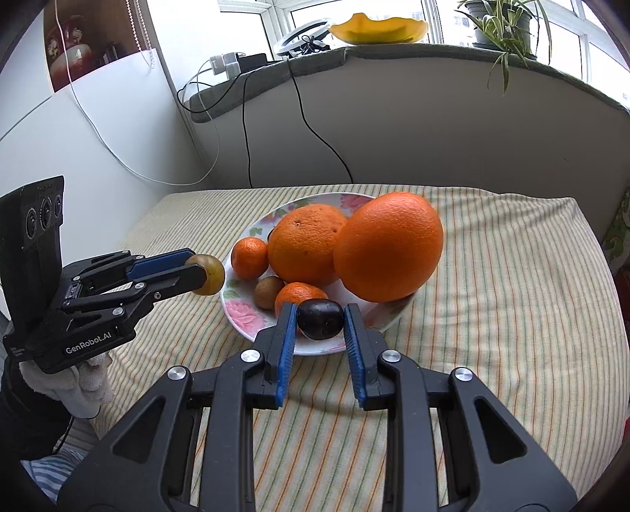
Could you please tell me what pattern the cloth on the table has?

Thin coloured stripes

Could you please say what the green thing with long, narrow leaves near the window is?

A potted plant

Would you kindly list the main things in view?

Fruit, a plate, a striped cloth, grippers, cables, a plant and a yellow dish

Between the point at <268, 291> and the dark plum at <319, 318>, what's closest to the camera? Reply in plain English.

Of the point at <268, 291> and the dark plum at <319, 318>, the camera is closer to the dark plum.

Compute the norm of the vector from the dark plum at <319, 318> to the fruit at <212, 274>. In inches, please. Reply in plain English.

A straight line from the dark plum at <319, 318> to the fruit at <212, 274> would be 3.7 inches long.

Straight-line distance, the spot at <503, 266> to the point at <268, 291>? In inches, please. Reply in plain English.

Straight-line distance, the spot at <503, 266> to the point at <268, 291>: 8.5 inches.

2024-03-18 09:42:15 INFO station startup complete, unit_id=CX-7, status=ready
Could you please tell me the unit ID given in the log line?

CX-7

